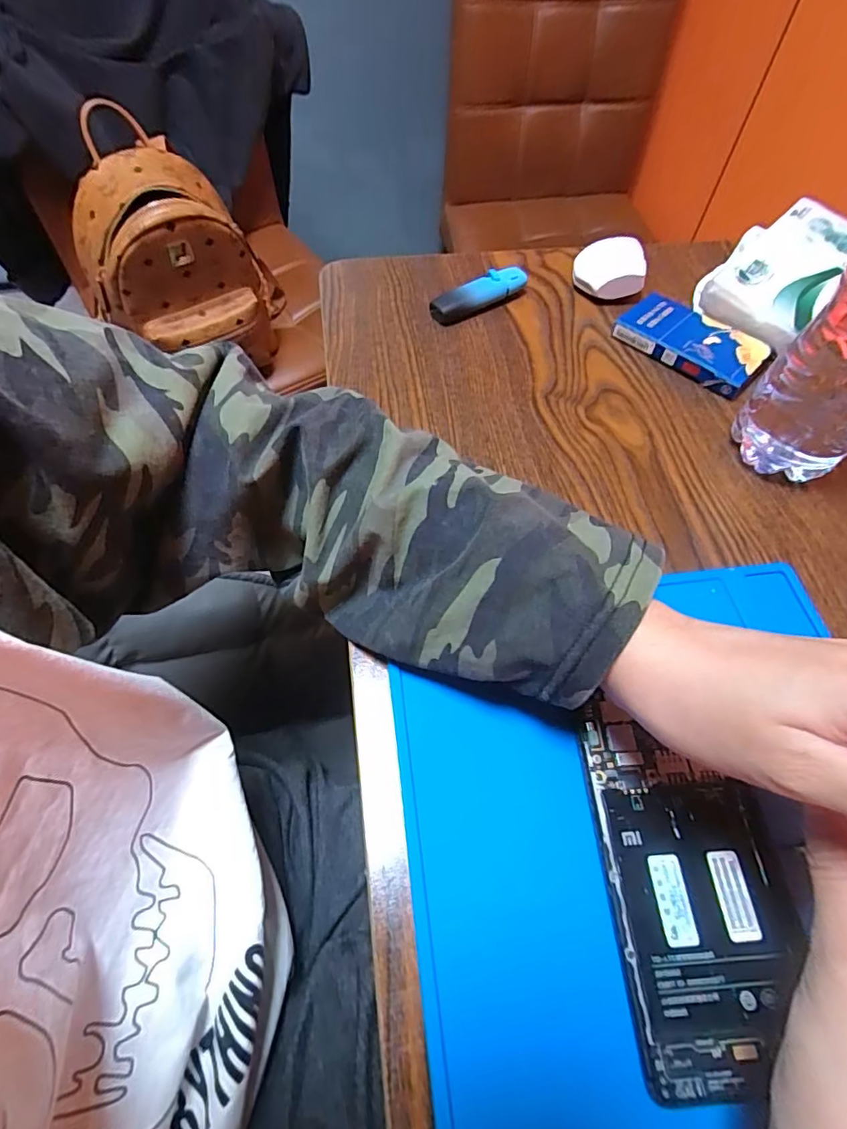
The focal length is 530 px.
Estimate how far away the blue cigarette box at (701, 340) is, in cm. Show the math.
Edge pixels: (625, 310), (754, 378)
Physical size ≈ 10.7 cm
Apparent size = √((754 - 625)² + (378 - 310)²) = 146 px
Depth = focal length × physical size / apparent size = 530 × 10.7 / 146 = 38.8 cm
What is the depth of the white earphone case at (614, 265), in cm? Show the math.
Edge pixels: (571, 269), (647, 269)
Physical size ≈ 6.0 cm
Apparent size = 647 - 571 = 76 px
Depth = focal length × physical size / apparent size = 530 × 6.0 / 76 = 41.8 cm
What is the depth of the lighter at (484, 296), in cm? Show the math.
Edge pixels: (432, 318), (526, 272)
Physical size ≈ 8.2 cm
Apparent size = √((526 - 432)² + (318 - 272)²) = 105 px
Depth = focal length × physical size / apparent size = 530 × 8.2 / 105 = 41.4 cm
